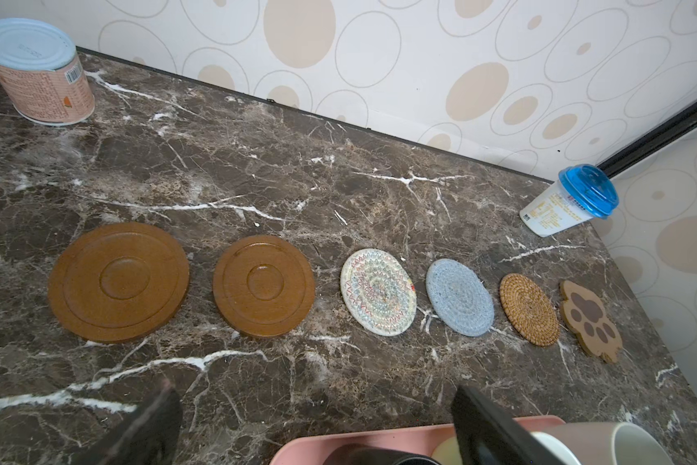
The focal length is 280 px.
The TCP must translate sideways to align with the brown wooden disc near (x=120, y=276), by 18 cm left.
The TCP must translate sideways to align with the blue-grey woven coaster near (x=461, y=302), by 20 cm right.
The TCP must translate sideways to align with the whitish woven coaster near (x=379, y=295), by 8 cm right.
